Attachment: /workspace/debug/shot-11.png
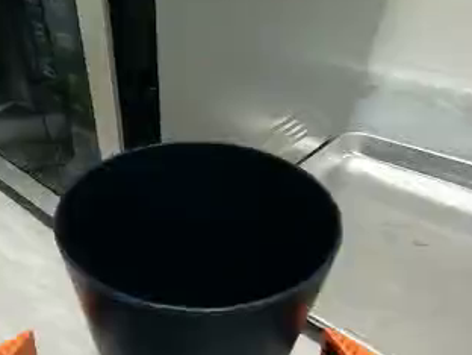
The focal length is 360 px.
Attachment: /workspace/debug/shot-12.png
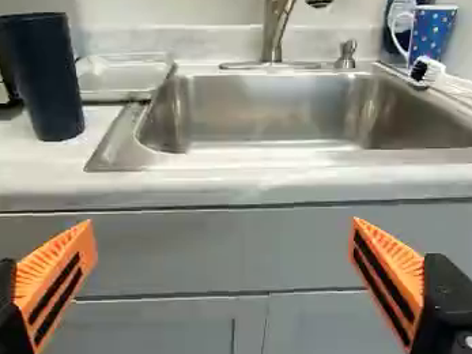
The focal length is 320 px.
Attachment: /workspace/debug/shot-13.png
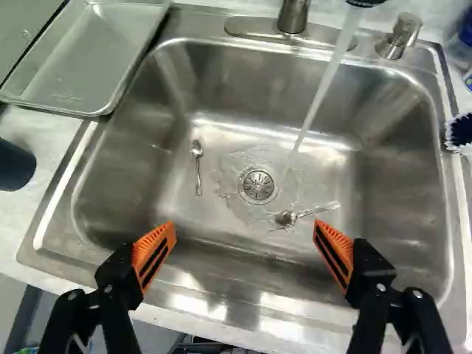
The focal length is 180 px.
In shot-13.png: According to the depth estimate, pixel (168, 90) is 40.0cm from the camera.
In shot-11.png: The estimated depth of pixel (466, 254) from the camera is 37.0cm.
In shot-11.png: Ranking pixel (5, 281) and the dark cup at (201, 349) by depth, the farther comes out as pixel (5, 281).
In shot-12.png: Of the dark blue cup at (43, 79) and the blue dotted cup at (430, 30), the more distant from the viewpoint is the blue dotted cup.
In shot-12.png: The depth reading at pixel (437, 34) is 74.1cm.
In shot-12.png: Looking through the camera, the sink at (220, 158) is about 42.7cm away.
